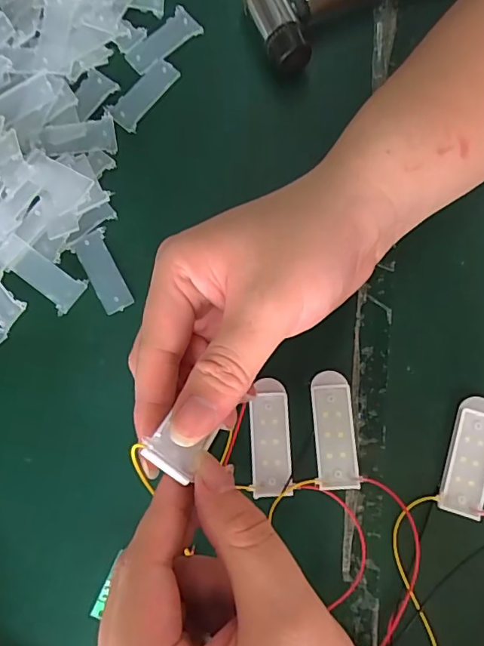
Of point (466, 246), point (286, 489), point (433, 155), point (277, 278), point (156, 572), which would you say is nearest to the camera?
point (156, 572)

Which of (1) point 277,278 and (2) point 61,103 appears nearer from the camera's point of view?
(1) point 277,278

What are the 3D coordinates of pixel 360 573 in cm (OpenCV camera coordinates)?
(5.8, 12.3, 23.8)

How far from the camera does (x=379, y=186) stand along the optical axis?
195 millimetres

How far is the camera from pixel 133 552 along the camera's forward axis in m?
0.157

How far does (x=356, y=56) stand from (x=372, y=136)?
14.7 centimetres

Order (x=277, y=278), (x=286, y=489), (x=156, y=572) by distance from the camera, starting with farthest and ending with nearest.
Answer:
(x=286, y=489) → (x=277, y=278) → (x=156, y=572)

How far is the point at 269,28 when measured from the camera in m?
0.270

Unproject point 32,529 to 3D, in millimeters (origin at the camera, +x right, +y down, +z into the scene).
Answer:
(-108, 106, 250)

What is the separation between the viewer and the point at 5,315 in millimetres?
265

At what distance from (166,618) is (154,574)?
13mm

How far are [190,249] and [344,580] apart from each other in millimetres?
176

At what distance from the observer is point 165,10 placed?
11.61 inches

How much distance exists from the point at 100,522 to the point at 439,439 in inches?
7.04

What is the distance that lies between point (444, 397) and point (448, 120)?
0.134 m

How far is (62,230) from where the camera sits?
0.250m

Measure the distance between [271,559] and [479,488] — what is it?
0.454 feet

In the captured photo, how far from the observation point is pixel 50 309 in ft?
0.873

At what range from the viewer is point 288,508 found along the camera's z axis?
24.2 cm

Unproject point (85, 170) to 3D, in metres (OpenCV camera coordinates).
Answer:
(-0.090, -0.087, 0.279)

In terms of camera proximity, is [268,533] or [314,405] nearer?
[268,533]

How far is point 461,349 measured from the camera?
0.258 metres
